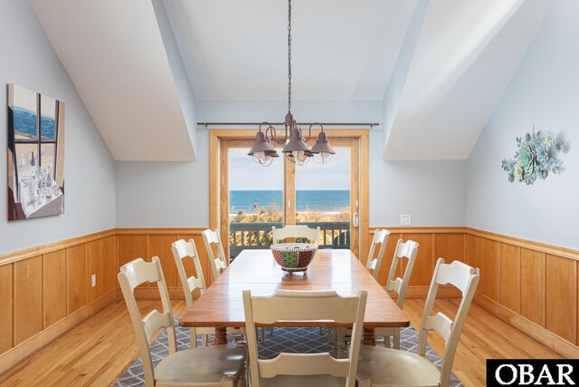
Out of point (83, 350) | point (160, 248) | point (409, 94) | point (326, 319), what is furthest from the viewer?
point (160, 248)

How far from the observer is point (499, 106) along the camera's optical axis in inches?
162

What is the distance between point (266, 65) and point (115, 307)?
9.90 feet

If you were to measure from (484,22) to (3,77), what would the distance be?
3.56 metres

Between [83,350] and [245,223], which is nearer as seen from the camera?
[83,350]

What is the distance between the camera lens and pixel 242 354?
2.11m

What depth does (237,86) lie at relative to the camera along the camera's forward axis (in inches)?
183

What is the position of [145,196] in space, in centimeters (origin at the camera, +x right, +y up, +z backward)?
(-166, -3, -484)

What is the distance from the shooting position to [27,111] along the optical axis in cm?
309

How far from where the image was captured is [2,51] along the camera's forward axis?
2842mm

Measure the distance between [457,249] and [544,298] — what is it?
4.85ft

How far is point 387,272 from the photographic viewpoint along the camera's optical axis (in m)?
4.87

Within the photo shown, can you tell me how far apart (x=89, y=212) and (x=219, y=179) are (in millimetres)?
1443

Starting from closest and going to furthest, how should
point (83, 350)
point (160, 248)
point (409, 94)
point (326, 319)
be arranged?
point (326, 319) < point (83, 350) < point (409, 94) < point (160, 248)

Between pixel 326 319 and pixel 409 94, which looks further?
pixel 409 94

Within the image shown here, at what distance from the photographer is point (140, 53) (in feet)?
11.8

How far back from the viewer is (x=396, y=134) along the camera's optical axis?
14.9 feet

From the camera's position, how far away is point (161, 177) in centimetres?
484

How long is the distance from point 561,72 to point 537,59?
0.37 metres

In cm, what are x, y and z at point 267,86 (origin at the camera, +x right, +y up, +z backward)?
(-25, 119, -466)

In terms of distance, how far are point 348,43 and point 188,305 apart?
2.90 metres

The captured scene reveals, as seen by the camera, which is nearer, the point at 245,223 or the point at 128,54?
the point at 128,54

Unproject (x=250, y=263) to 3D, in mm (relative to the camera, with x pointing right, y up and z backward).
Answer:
(-298, -528, -3180)
